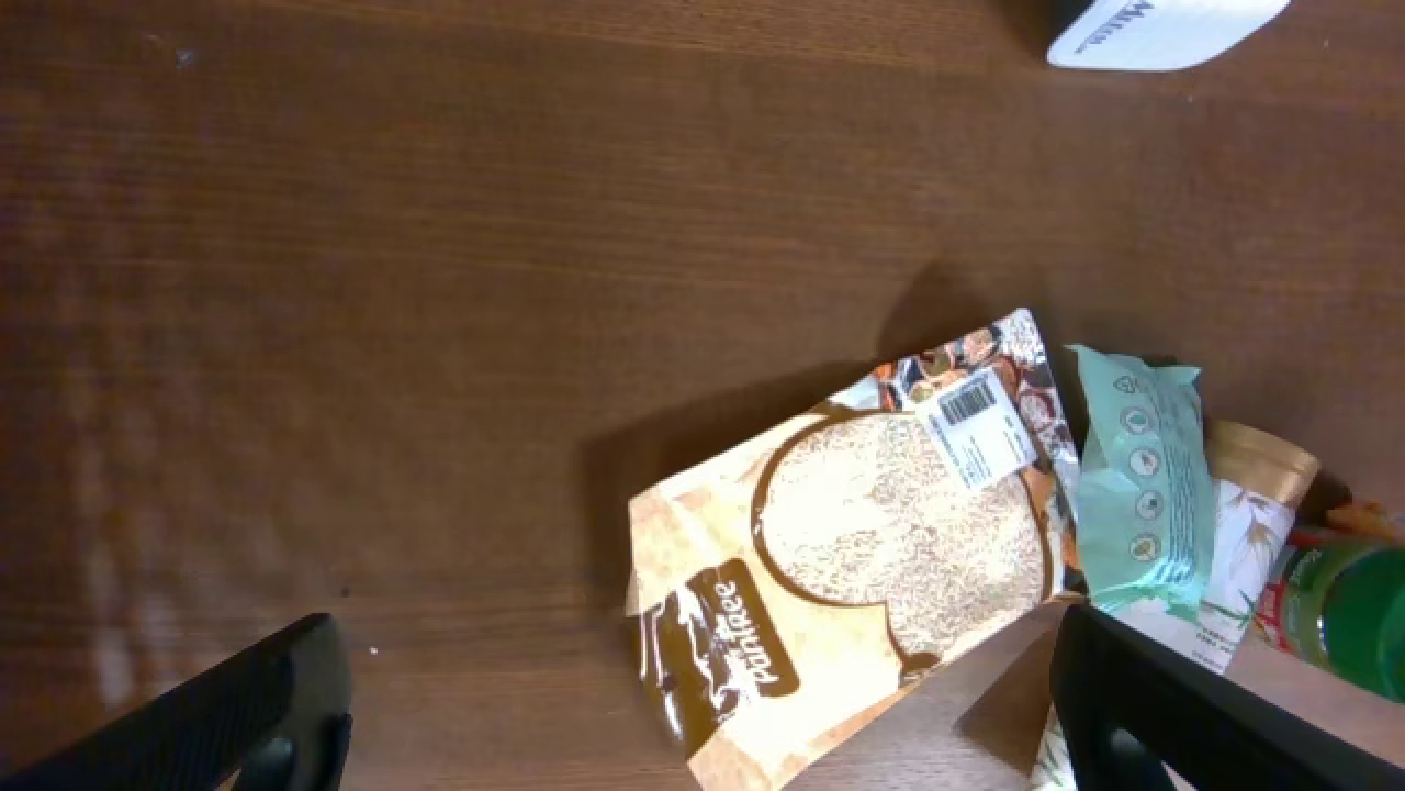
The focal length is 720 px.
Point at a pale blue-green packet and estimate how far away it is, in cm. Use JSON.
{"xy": [1144, 486], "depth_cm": 30.3}
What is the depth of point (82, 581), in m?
0.294
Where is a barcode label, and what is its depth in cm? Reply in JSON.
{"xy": [969, 416], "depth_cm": 33.2}
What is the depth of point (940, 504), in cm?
33.6
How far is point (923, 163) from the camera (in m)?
0.340
